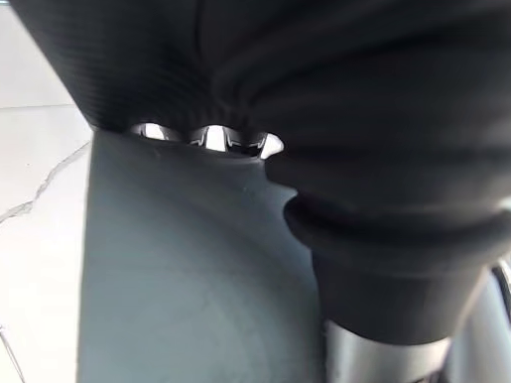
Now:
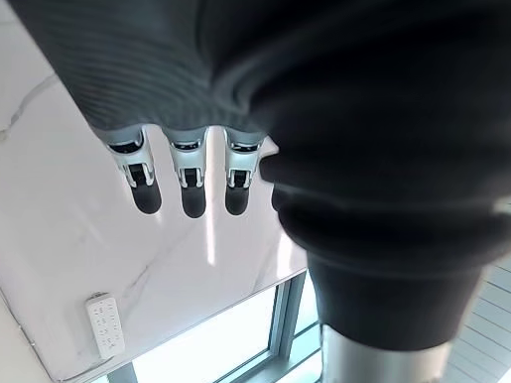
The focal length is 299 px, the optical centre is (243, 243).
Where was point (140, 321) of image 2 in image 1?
out of view
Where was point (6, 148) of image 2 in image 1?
[30, 217]
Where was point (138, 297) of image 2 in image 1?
hidden
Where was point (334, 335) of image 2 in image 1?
on the gripper
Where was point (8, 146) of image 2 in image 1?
[32, 215]
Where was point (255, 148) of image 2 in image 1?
on the gripper
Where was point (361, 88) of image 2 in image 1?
on the gripper
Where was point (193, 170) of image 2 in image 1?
moved
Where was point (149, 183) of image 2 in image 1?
moved
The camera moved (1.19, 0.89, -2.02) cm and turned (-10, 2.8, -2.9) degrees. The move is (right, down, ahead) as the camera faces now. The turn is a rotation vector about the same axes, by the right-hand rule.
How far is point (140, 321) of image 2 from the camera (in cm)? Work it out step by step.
Match in image 1: out of view, so can't triangulate
Depth ≈ 88.0 cm
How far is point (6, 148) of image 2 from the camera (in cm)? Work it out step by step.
Match in image 1: (30, 217)
Lens distortion: small
With the camera's turn undone = (30, 217) rotated by (10, -2.8, 2.9) degrees = (2, 149)
Parallax in x = 2 − 6 = -4 px, too small to triangulate
Depth ≈ 50.7 cm
